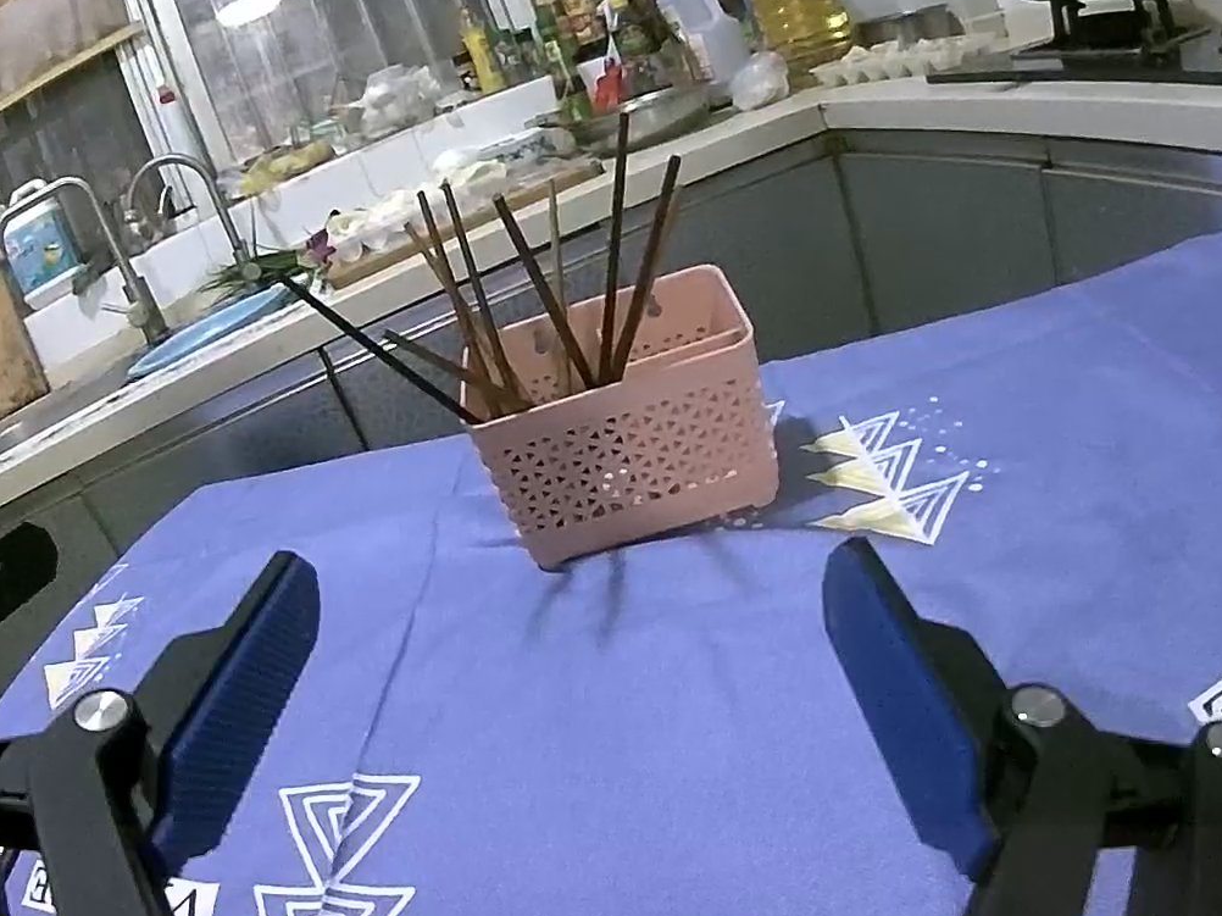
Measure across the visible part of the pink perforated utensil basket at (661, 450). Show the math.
True size ≈ 15.4 cm
Edges: (482, 458), (758, 377)
Apparent size = √((758 - 482)² + (458 - 377)²) = 288 px
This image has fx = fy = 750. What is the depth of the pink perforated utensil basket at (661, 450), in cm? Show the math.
Distance from the camera = focal length · true size / apparent size = 750 · 15.4 / 288 = 40.1 cm
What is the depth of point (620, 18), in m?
1.25
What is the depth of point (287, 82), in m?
1.43
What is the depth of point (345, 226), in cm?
101.6
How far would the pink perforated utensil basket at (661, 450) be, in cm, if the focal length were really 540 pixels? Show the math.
Distance from the camera = focal length · true size / apparent size = 540 · 15.4 / 288 = 28.9 cm
